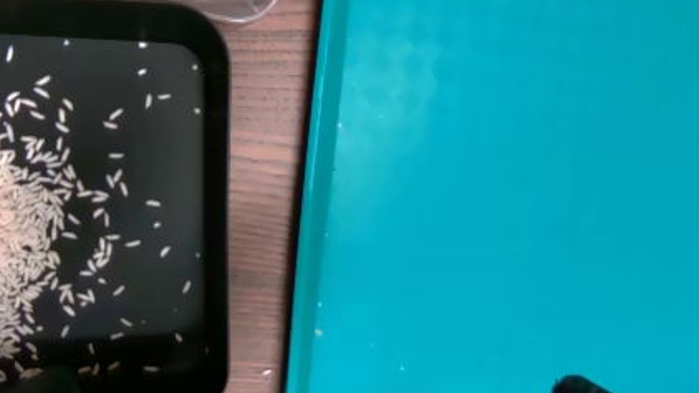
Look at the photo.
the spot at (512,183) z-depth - 31.6 cm
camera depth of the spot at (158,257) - 26.3 cm
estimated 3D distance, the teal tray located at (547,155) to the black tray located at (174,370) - 23.9 cm
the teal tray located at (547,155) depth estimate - 32.0 cm
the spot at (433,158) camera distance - 30.1 cm
